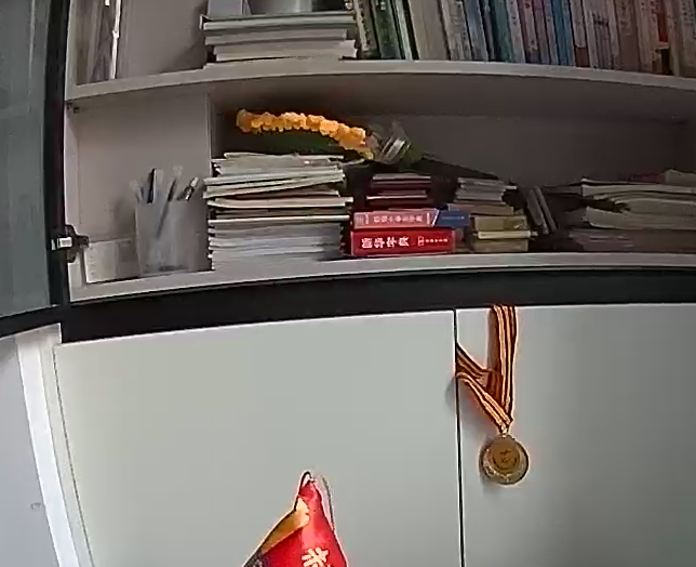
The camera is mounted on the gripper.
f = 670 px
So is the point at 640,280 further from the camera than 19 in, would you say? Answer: Yes
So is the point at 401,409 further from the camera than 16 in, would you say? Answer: Yes
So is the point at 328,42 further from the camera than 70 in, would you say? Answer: No
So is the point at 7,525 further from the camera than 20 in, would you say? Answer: Yes
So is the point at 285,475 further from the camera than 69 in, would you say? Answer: No
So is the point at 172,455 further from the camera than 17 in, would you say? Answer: Yes
